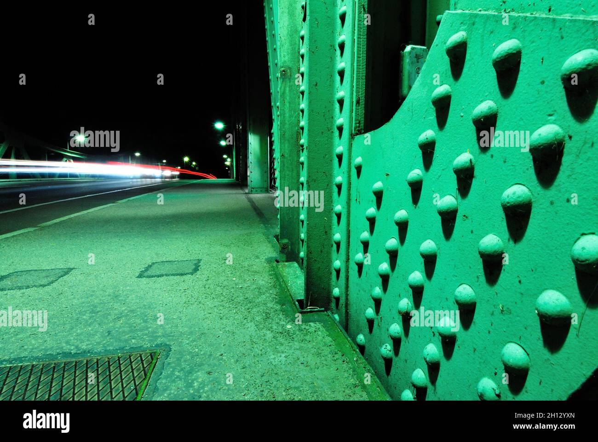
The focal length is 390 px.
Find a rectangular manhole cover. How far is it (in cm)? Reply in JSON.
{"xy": [170, 268], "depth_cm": 278.3}
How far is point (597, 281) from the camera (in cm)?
93.9
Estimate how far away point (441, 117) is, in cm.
124.5
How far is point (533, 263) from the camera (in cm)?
102.7
